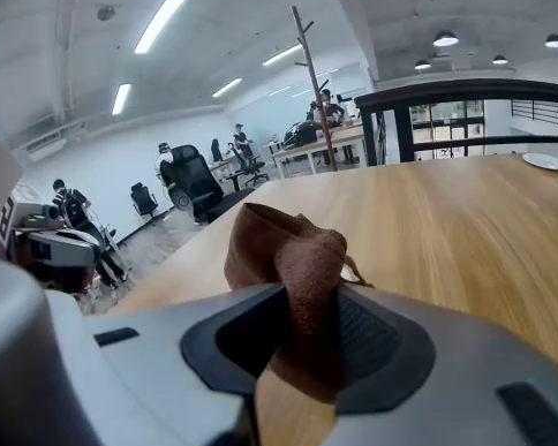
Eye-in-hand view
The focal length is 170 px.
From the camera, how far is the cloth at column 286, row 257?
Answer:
109 millimetres
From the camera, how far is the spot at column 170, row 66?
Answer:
3015 millimetres
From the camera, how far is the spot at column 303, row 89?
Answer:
4074 millimetres
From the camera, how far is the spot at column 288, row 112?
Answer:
4586 millimetres
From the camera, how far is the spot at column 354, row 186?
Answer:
445 millimetres
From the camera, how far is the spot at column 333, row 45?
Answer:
2998 millimetres
